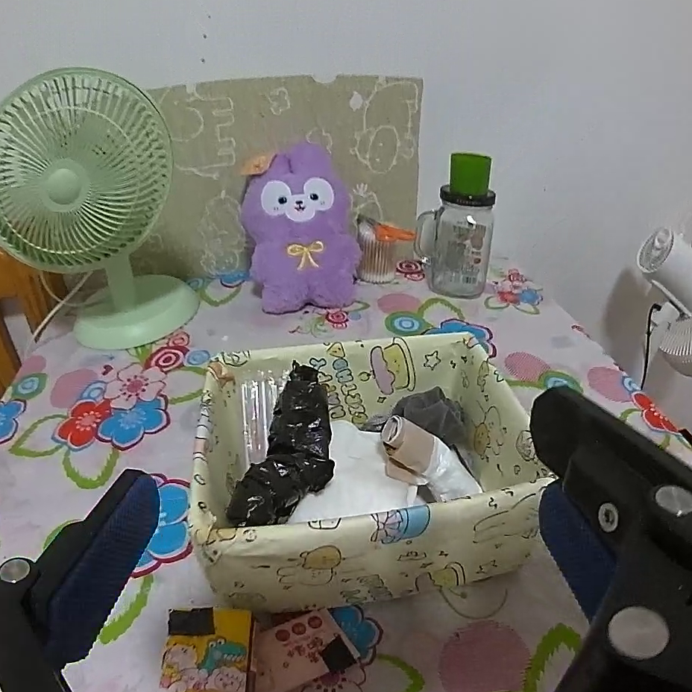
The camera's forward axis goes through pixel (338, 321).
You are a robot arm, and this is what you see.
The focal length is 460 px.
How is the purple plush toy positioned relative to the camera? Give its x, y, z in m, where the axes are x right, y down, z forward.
-0.063, -0.165, 0.540
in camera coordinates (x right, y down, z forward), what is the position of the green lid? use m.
0.148, -0.209, 0.517
